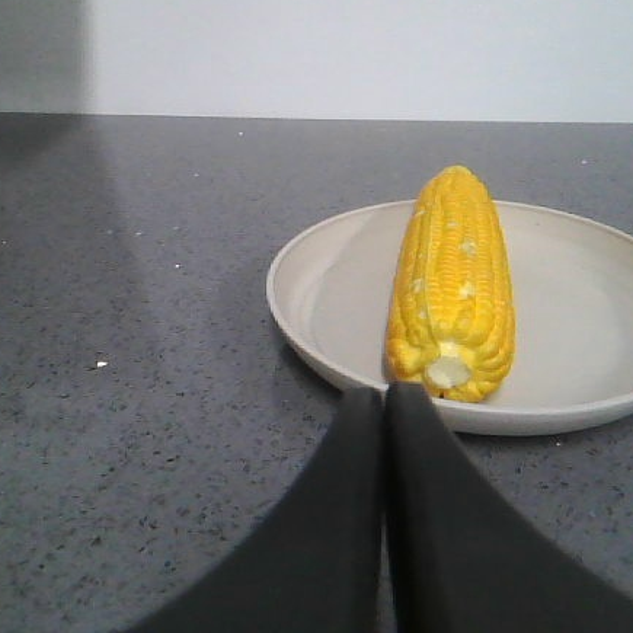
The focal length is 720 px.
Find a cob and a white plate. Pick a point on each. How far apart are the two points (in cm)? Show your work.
Cob: pixel (450, 319), depth ~ 26.6 cm
White plate: pixel (611, 316), depth ~ 33.9 cm
Gap in the image plane ~ 8.3 cm
Depth gap = 33.9 - 26.6 = 7.3 cm
Total distance = sqrt(gap in the image plane**2 + depth gap**2) = sqrt(8.3**2 + 7.3**2) = 11.1 cm
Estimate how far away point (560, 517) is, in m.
0.23
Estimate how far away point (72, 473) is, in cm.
25.0
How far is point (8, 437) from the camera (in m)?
0.27
